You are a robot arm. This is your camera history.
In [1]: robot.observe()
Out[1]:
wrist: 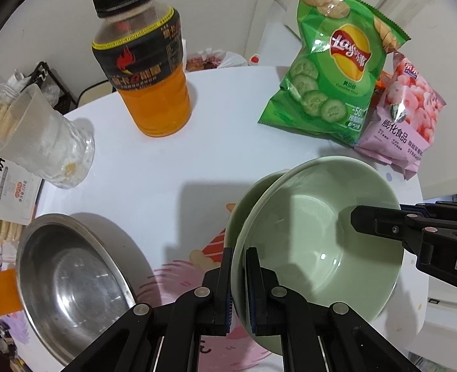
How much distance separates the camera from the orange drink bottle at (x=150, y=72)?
11.5 centimetres

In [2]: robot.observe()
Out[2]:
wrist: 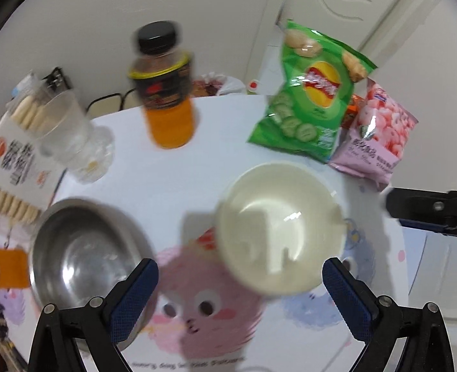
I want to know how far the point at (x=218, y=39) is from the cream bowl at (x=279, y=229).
84.4 centimetres

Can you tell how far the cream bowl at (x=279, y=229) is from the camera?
19.2 centimetres

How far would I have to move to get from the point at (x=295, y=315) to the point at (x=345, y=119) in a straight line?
32.7 centimetres

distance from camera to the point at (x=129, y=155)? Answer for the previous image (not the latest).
20.4 centimetres

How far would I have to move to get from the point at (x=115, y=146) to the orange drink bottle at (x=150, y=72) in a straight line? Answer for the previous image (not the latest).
12.3 centimetres

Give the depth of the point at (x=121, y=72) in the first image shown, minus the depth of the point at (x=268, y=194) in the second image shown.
-8.7 centimetres

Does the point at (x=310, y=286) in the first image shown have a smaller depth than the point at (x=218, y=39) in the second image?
yes

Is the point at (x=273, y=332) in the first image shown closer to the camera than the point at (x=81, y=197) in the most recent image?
yes

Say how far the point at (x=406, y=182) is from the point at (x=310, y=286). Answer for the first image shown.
26.1 centimetres

